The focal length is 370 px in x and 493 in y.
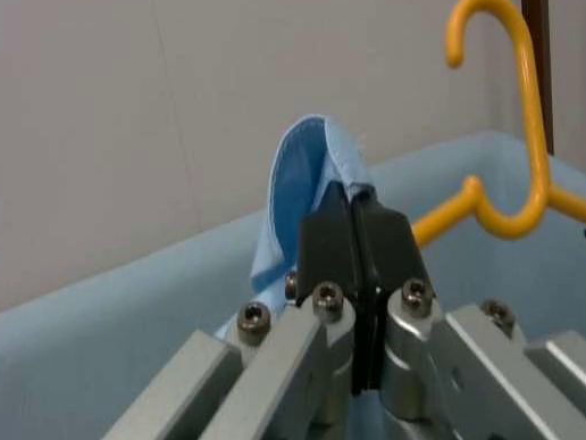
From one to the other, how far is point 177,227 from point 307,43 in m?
0.354

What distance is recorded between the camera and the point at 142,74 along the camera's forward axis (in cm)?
61.8

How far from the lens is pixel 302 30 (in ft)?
2.266

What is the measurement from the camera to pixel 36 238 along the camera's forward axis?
1.965 feet

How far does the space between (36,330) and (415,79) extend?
75.3 centimetres

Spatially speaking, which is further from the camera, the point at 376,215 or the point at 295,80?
the point at 295,80

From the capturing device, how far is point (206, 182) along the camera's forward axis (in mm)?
677

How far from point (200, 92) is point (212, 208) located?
15.7cm

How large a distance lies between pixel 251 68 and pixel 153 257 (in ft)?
0.989

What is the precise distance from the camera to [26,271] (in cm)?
60.0

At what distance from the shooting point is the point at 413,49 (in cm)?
77.0

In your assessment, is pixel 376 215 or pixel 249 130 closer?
pixel 376 215

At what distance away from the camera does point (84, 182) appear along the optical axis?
2.006ft

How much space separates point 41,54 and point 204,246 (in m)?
0.330

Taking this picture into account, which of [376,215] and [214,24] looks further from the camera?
[214,24]

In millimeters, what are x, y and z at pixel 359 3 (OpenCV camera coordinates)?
(133, -323, 718)

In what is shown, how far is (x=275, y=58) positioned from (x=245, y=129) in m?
0.113

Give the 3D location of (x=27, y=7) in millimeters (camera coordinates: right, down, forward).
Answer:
(-396, -239, 557)

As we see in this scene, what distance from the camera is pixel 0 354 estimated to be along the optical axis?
513 mm

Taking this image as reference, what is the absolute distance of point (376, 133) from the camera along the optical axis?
772 millimetres

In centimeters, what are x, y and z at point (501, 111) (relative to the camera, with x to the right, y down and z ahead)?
(51.0, -19.8, 86.9)
